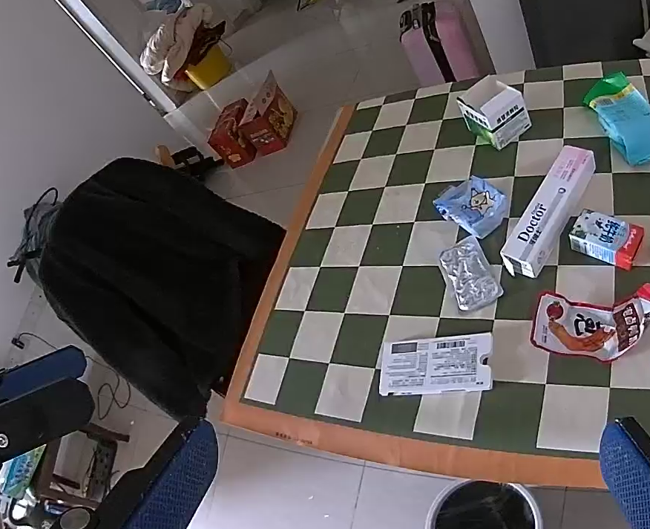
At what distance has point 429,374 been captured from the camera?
548 mm

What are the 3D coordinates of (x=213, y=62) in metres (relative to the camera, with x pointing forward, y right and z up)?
(3.621, -1.020, 1.731)

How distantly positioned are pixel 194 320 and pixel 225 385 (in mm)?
199

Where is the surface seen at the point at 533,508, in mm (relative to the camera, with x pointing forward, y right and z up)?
(759, 405, -495)

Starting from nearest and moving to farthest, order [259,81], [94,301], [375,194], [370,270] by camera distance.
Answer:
[370,270] → [375,194] → [94,301] → [259,81]

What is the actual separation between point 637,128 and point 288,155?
204.4 cm

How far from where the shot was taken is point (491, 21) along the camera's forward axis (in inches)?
53.92

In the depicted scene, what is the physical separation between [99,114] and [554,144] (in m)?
2.57

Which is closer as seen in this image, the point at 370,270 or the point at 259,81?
the point at 370,270

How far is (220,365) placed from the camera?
1.20 meters

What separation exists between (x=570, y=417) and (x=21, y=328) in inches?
92.57

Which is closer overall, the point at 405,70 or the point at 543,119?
the point at 543,119

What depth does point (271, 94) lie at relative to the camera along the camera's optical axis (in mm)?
2376

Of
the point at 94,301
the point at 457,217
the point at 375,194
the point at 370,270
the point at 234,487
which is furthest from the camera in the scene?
the point at 234,487

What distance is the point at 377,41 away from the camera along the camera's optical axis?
2740mm

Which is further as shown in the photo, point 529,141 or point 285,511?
point 285,511

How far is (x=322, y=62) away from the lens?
9.645 feet

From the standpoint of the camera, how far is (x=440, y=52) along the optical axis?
1566 millimetres

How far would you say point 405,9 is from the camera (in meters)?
2.85

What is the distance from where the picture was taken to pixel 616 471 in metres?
0.09

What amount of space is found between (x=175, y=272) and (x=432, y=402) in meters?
0.85

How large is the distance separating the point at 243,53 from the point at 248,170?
1.97 m

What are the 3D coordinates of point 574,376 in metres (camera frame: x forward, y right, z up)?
(0.450, 0.278, -0.126)
